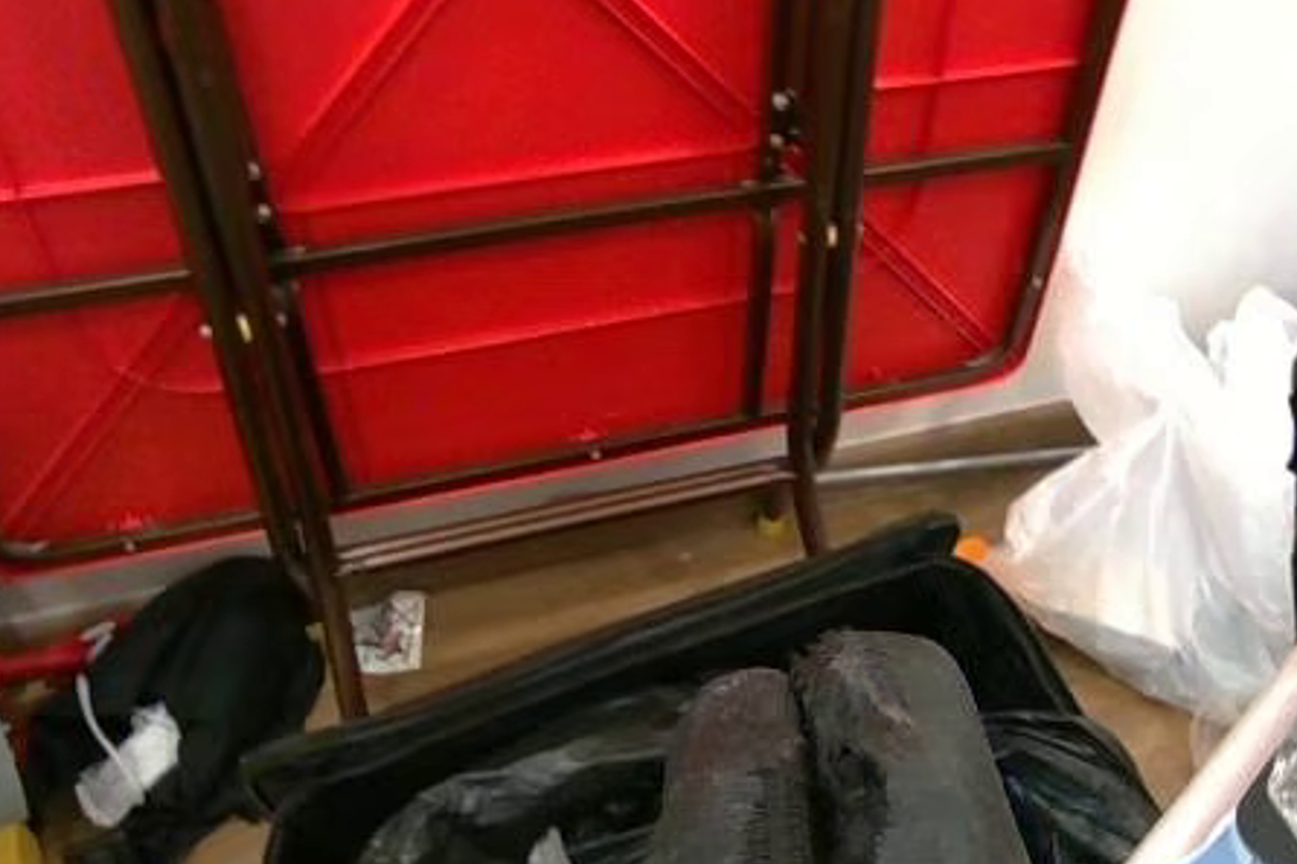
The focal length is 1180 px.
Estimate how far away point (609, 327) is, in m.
0.865
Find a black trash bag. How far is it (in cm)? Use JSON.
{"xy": [216, 650], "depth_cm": 92.6}
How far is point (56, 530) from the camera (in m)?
0.825
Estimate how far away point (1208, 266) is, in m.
1.137
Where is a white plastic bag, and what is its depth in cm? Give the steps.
Location: (1147, 551)
Opposite edges: (1140, 687), (1159, 297)
Apparent size = √((1159 − 1140)² + (687 − 297)²) = 390 px
True size ≈ 33.4 cm
Distance from the camera = focal length × true size ÷ apparent size = 1180 × 33.4 ÷ 390 = 101.1 cm
